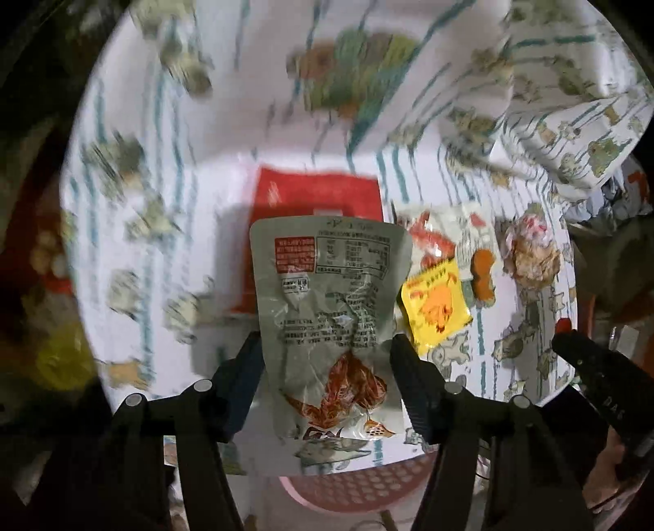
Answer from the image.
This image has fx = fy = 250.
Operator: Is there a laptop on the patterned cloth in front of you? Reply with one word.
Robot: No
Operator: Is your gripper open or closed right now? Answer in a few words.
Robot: It is open
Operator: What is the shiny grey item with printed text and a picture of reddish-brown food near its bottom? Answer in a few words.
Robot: A food pouch
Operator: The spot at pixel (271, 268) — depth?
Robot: 10.3 cm
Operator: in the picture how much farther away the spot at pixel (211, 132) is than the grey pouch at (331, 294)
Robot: 2.6 cm
